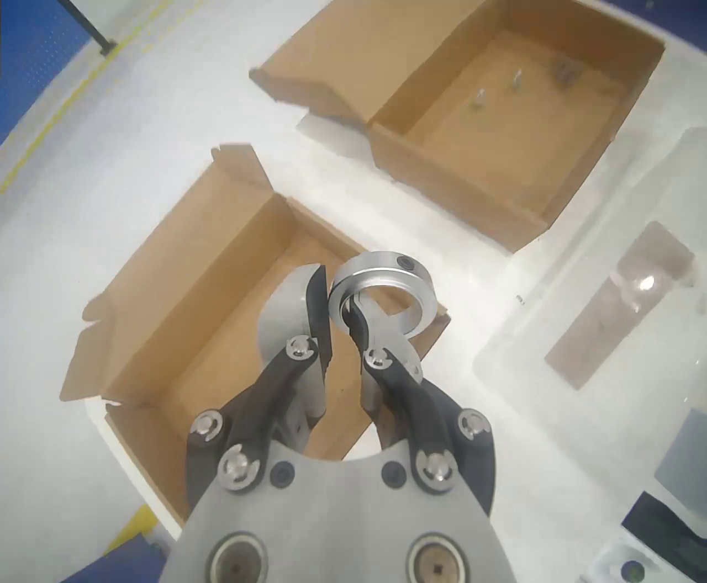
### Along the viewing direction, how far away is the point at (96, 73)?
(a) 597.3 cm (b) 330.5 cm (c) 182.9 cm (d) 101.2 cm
(c) 182.9 cm

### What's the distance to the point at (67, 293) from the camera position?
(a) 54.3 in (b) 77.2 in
(a) 54.3 in

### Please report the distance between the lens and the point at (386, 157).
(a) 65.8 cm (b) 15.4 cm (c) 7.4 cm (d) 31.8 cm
(d) 31.8 cm

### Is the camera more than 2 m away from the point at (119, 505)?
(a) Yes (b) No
(b) No

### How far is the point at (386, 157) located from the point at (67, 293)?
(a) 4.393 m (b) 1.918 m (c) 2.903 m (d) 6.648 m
(b) 1.918 m

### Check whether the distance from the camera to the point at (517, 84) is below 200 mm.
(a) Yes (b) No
(b) No

